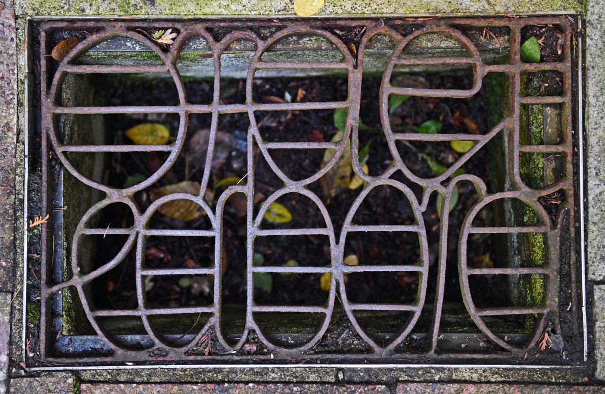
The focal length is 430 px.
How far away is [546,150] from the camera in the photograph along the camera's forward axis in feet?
6.37

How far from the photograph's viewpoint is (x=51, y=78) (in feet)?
6.60

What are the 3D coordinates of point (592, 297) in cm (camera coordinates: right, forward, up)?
(132, 196, -46)

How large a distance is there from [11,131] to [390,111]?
6.65 feet

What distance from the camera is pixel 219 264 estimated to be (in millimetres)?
1976

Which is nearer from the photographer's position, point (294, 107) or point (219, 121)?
point (294, 107)

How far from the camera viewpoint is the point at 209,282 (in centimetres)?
266

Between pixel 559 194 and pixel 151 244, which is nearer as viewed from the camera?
pixel 559 194

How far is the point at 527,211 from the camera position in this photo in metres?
2.14

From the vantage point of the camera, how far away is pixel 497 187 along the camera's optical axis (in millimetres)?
2518

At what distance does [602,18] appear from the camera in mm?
1942

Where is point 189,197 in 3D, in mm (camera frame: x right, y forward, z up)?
(-521, 1979, -3)

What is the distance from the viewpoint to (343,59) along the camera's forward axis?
201 cm

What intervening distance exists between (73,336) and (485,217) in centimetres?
236

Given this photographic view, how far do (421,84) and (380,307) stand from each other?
4.64 feet

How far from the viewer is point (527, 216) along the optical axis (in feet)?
7.04

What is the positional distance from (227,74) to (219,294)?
4.48ft

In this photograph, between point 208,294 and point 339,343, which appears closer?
point 339,343

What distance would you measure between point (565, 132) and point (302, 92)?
1433 millimetres

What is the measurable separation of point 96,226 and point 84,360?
0.79 meters

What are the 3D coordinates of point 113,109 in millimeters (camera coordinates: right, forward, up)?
(-858, 1955, 396)
